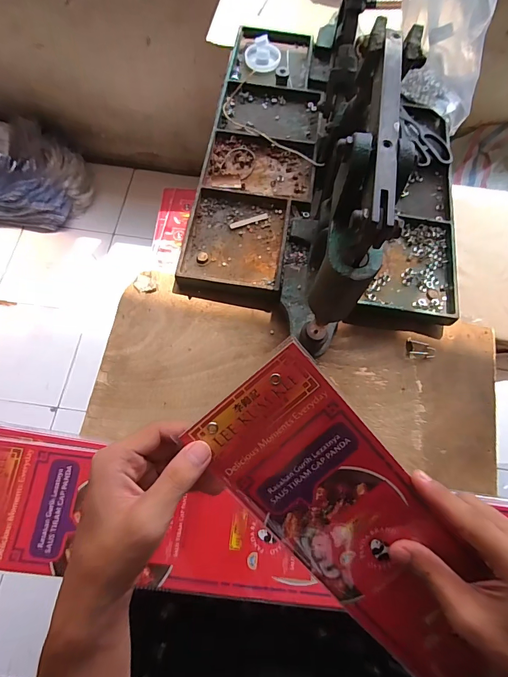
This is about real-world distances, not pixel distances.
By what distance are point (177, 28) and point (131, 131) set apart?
1.300 ft

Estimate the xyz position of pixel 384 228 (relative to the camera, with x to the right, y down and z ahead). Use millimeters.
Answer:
(78, -66, 218)

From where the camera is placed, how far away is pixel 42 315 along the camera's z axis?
123.0cm

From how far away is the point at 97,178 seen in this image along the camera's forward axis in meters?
1.491

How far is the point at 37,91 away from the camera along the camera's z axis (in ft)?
4.290

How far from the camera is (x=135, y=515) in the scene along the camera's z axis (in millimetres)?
223

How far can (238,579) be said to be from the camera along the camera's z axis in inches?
13.39

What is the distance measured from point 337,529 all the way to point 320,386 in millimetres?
117

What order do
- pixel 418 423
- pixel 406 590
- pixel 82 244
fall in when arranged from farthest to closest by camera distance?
pixel 82 244, pixel 418 423, pixel 406 590

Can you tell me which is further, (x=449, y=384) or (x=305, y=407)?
(x=449, y=384)

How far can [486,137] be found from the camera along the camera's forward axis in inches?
46.38

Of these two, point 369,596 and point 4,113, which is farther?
point 4,113

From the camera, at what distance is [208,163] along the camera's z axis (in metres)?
0.533

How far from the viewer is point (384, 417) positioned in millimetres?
437

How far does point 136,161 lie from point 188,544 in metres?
1.542

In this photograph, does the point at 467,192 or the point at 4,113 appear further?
the point at 4,113

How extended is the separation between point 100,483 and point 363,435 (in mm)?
185

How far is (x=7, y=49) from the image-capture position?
1.192 metres

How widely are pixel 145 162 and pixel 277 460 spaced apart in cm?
155.7

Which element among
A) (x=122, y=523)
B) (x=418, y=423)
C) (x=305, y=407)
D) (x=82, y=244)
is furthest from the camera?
(x=82, y=244)

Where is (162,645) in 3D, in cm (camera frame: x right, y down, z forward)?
(-10.0, 33.8, 40.4)

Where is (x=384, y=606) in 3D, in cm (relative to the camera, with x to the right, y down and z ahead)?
(10.6, 21.8, 29.8)

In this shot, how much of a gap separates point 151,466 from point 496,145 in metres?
1.439
